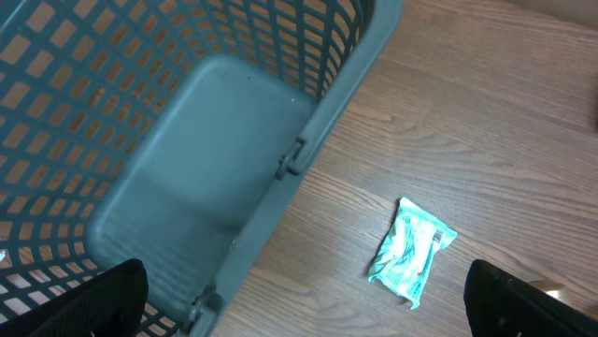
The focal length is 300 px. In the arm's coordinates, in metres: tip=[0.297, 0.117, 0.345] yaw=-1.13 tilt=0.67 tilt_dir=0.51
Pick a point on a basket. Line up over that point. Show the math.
Basket: at (175, 98)
Spot straight below the gripper: (312, 244)
Gap right in the image ≈ -0.211 m
Gap up in the image ≈ 0.216 m
Image right, in the arm's axes = (cos(yaw), sin(yaw)) = (cos(-1.13), sin(-1.13)) = (0.427, -0.904)
Image up, in the arm's axes = (-sin(yaw), cos(yaw)) = (0.904, 0.427)
Move = gap right × image right + gap up × image up = -0.211 × (0.427, -0.904) + 0.216 × (0.904, 0.427) = (0.105, 0.283) m
New position = tip + move = (0.297, 0.117) + (0.105, 0.283) = (0.402, 0.400) m
Distance to move = √(0.105² + 0.283²) = 0.302 m
Lined up already (within 0.02 m)? 0.302 ≥ 0.02, so no
